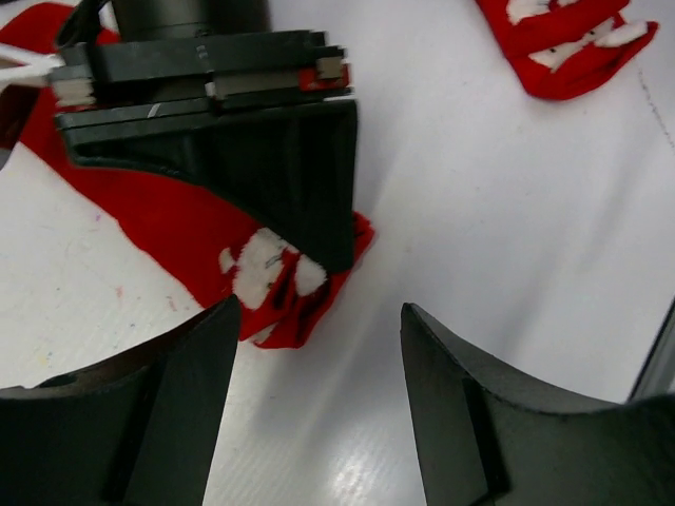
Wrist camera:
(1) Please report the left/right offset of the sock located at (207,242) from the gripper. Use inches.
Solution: Best guess: 2.4 inches to the left.
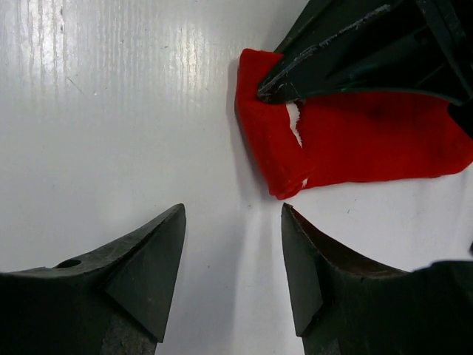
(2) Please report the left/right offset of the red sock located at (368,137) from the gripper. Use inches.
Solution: Best guess: 3.6 inches to the right.
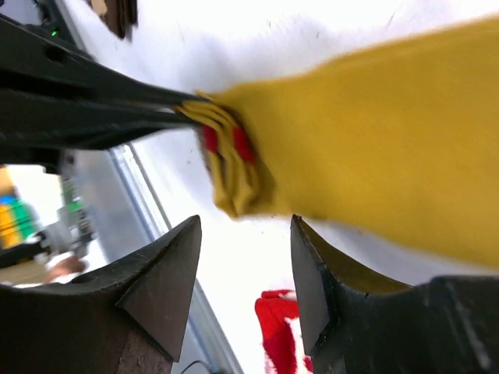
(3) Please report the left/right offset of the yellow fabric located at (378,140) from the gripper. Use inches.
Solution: Best guess: 2.1 inches to the right.
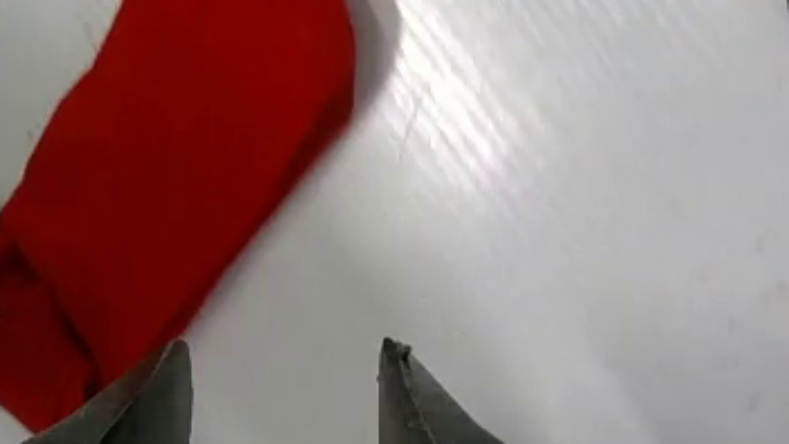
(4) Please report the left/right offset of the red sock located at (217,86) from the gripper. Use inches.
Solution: Best guess: 0.9 inches to the left.
